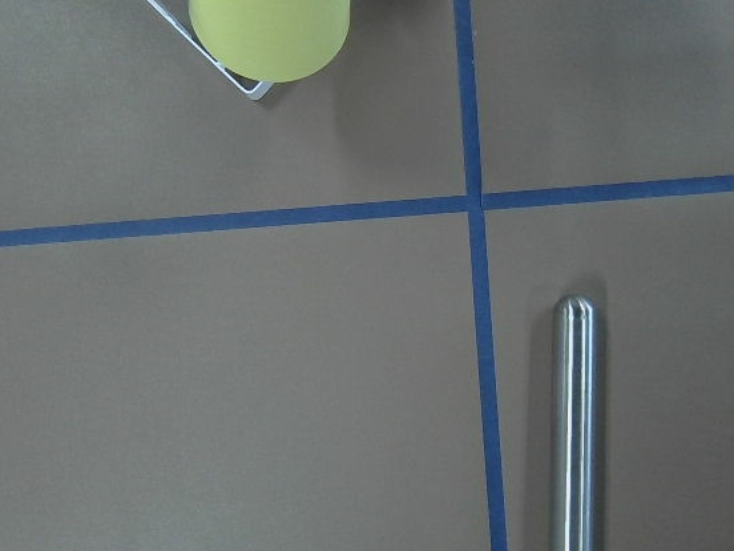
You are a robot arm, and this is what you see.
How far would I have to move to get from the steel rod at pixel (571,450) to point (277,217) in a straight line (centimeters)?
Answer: 22.1 centimetres.
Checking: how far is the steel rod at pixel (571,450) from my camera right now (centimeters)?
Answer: 35.0 centimetres.
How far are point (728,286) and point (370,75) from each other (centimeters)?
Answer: 24.8 centimetres.
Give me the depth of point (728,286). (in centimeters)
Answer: 36.1 centimetres.
